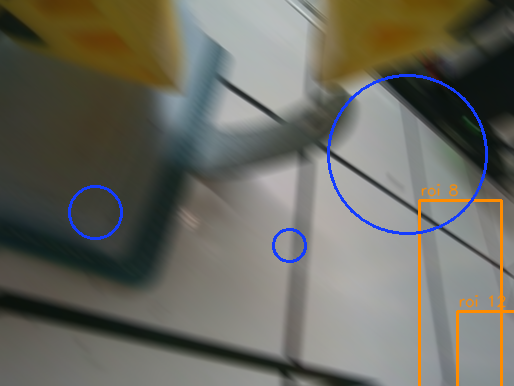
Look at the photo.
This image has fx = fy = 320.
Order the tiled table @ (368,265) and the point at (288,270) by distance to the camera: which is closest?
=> The point at (288,270).
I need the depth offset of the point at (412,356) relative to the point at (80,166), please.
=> 6.1 centimeters.
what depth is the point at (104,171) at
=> 8.3 centimeters.
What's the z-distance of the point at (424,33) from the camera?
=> 6.3 centimeters.
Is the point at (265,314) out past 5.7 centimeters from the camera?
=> Yes.
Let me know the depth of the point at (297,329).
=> 10.9 centimeters.
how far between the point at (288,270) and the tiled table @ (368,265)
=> 5.0 centimeters.
